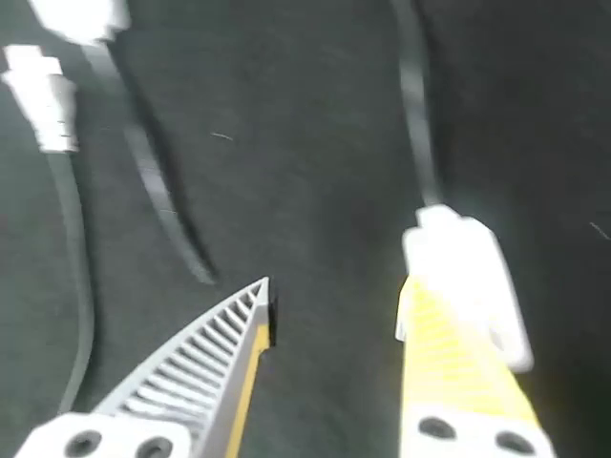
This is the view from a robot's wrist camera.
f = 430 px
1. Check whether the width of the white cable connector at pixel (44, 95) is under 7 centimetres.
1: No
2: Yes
2
